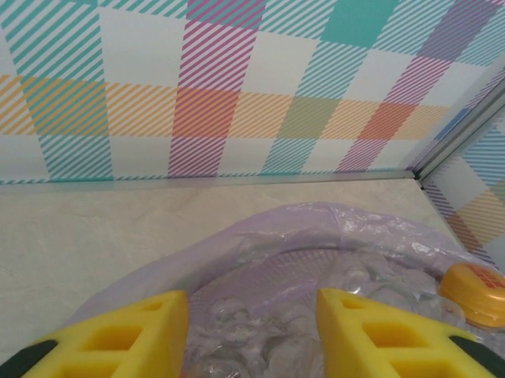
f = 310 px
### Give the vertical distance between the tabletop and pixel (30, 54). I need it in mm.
roughly 195 mm

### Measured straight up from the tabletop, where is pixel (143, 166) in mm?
roughly 15 mm

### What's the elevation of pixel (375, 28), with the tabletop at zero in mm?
roughly 283 mm

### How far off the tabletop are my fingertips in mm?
roughly 317 mm

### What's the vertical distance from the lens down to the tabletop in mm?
roughly 408 mm

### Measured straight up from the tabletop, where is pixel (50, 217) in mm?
roughly 0 mm

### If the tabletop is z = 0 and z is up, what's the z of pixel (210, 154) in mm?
roughly 42 mm

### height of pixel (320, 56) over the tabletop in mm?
roughly 235 mm

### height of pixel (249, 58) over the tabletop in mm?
roughly 219 mm

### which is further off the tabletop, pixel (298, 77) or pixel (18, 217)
pixel (298, 77)

